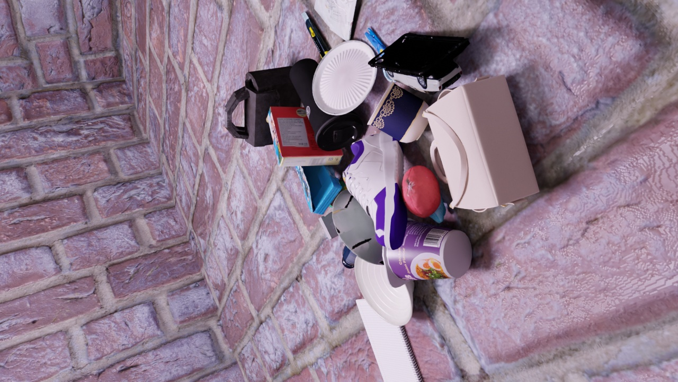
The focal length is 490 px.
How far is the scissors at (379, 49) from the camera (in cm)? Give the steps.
Opposite edges: (367, 27), (393, 81)
Actual size parallel to the image plane ≈ 11.1 cm
Size in the image = √((393 - 367)² + (81 - 27)²) = 60 px
Distance = focal length × actual size / size in the image = 490 × 11.1 / 60 = 90.7 cm
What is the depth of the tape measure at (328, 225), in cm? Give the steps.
Opposite edges: (325, 214), (336, 237)
Actual size parallel to the image plane ≈ 6.2 cm
Size in the image = √((336 - 325)² + (237 - 214)²) = 25 px
Distance = focal length × actual size / size in the image = 490 × 6.2 / 25 = 121.5 cm
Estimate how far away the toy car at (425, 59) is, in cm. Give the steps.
Opposite edges: (368, 63), (461, 70)
Actual size parallel to the image plane ≈ 14.9 cm
Size in the image = √((461 - 368)² + (70 - 63)²) = 93 px
Distance = focal length × actual size / size in the image = 490 × 14.9 / 93 = 78.5 cm
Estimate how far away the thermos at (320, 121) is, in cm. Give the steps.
Opposite edges: (307, 58), (344, 147)
Actual size parallel to the image plane ≈ 21.1 cm
Size in the image = √((344 - 307)² + (147 - 58)²) = 96 px
Distance = focal length × actual size / size in the image = 490 × 21.1 / 96 = 107.7 cm
